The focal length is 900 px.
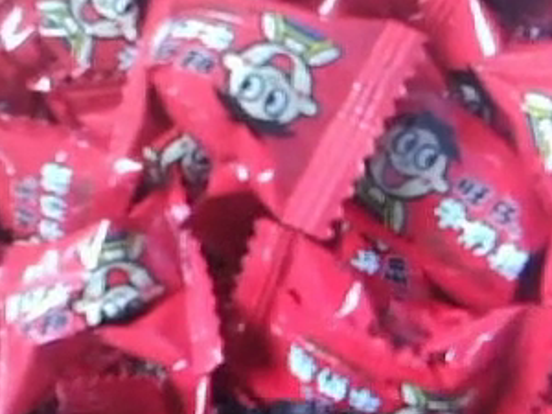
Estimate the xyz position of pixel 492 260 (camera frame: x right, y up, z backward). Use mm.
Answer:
(29, -7, -121)

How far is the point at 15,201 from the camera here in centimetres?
13.9

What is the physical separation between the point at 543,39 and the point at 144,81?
5.9 centimetres

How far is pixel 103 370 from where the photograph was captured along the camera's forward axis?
12.8 centimetres

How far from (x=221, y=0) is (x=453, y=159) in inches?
1.48

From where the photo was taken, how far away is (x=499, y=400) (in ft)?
0.40

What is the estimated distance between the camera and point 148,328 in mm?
123

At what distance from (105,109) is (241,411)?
51 mm

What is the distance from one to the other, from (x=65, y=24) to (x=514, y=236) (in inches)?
2.81

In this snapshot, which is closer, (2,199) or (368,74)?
(368,74)

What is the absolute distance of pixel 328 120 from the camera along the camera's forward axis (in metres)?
0.12

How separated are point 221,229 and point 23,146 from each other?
0.03 metres

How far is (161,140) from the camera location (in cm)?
13.6

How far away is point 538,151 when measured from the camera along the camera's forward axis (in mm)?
118

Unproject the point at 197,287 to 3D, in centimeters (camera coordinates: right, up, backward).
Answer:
(-1.1, -1.1, -12.3)

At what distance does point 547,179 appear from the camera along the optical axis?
118mm

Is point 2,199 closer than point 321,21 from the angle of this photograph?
No

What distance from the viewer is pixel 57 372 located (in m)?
0.13

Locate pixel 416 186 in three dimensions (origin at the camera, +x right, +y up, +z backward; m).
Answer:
(0.019, 0.003, -0.122)

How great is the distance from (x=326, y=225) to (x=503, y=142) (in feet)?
0.10
